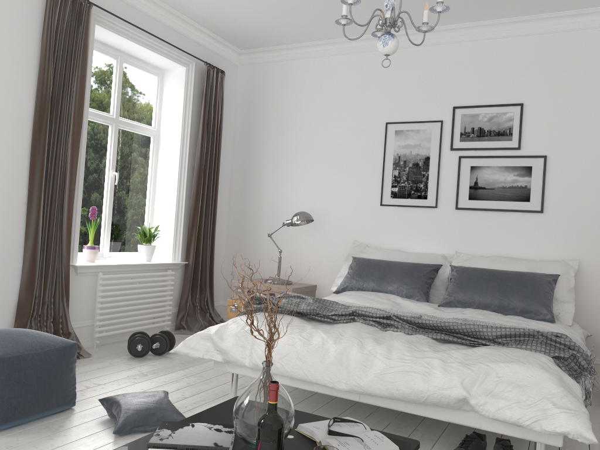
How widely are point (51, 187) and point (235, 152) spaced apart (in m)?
2.37

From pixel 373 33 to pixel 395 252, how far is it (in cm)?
229

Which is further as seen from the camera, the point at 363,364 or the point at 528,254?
the point at 528,254

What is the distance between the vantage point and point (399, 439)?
1.92m

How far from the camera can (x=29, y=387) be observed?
2543 millimetres

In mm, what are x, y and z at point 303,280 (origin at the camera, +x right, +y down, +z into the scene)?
(39, 574, 5383)

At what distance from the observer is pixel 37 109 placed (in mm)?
3695

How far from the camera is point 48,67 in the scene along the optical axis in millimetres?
3726

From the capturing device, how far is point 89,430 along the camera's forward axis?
2568 mm

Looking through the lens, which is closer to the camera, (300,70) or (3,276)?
(3,276)

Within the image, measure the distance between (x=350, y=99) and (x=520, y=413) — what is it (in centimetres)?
370

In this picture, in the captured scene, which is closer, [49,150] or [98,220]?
[49,150]

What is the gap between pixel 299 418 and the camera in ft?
6.76

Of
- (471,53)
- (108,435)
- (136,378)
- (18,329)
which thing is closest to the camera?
(108,435)

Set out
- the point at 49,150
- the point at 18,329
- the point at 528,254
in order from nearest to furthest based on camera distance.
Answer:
the point at 18,329 → the point at 49,150 → the point at 528,254

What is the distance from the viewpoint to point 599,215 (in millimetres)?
4187

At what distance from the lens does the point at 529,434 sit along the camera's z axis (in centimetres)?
229

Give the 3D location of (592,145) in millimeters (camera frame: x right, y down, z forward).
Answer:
(2383, -646, 4230)

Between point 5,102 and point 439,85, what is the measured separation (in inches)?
141

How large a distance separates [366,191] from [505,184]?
128 centimetres

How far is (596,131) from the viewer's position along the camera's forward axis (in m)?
4.22

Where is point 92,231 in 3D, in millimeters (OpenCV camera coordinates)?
(-1759, 57, 4412)

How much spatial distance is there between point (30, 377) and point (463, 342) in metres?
2.22
